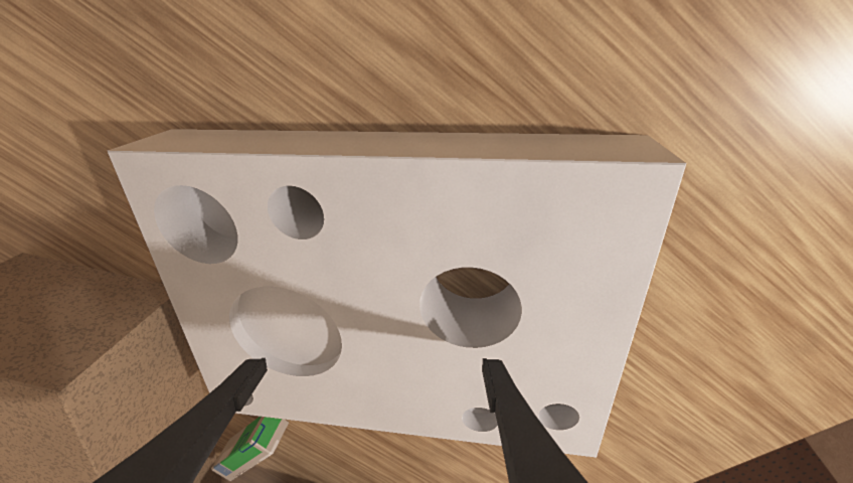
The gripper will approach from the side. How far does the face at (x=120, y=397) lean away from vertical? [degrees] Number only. 0
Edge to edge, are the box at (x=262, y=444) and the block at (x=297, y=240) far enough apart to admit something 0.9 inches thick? Yep
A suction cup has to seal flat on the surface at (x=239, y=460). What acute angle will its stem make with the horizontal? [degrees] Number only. 90
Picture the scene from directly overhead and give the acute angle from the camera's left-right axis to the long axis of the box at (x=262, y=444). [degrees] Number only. 46
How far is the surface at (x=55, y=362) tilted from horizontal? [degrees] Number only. 90
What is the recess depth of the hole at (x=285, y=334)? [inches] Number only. 0.3
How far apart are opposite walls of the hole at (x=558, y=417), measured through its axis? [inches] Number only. 0.7
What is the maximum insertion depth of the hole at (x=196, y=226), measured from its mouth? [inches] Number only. 0.8
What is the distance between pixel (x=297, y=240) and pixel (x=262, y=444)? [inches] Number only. 6.5
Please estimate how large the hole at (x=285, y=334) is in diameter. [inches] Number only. 2.1
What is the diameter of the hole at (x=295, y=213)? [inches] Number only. 0.9
